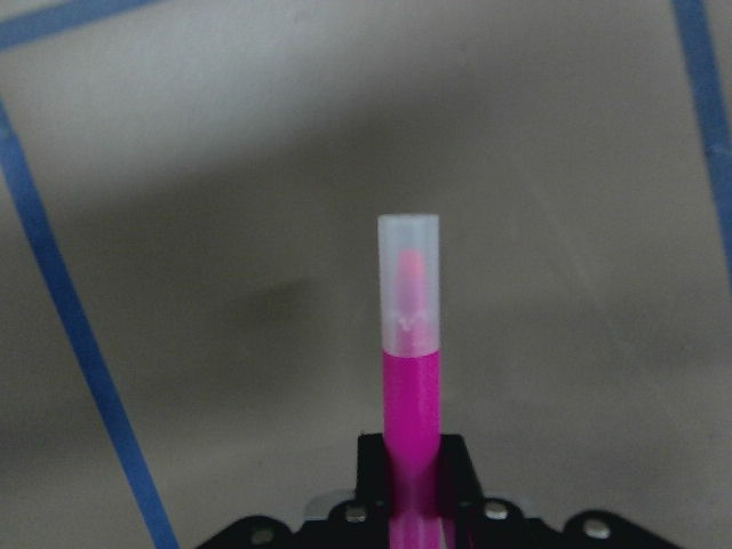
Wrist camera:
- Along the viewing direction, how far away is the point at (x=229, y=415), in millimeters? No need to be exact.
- around 211 millimetres
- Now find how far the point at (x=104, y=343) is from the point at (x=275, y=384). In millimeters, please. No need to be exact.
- around 68 millimetres
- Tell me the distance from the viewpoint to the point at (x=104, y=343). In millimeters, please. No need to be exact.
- around 207 millimetres
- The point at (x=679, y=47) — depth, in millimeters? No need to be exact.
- around 177 millimetres
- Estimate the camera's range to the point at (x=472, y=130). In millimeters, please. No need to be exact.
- around 186 millimetres
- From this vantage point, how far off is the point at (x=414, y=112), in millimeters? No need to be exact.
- around 185 millimetres
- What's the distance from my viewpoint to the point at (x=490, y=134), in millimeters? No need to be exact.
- around 186 millimetres
